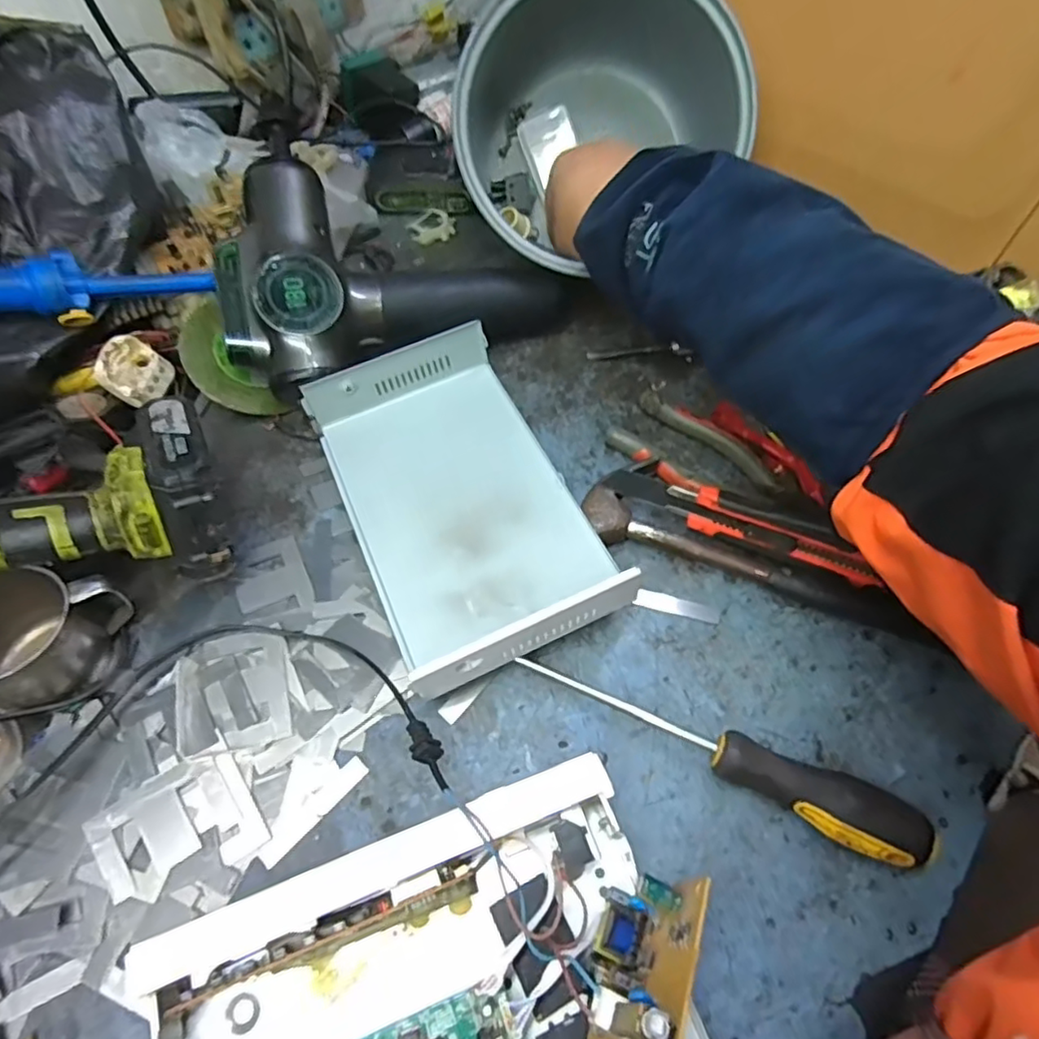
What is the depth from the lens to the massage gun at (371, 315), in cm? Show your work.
Edges: (245, 171), (562, 320)
True size across the line of sight ≈ 26.8 cm
Size in pixels = √((562 − 245)² + (320 − 171)²) = 350 px
Focal length ≈ 640 px
Depth = focal length × true size ÷ size in pixels = 640 × 26.8 ÷ 350 = 49.0 cm
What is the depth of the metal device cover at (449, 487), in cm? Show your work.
Edges: (415, 344), (532, 652)
True size across the line of sight ≈ 21.4 cm
Size in pixels = √((532 − 415)² + (652 − 344)²) = 329 px
Depth = focal length × true size ÷ size in pixels = 640 × 21.4 ÷ 329 = 41.6 cm
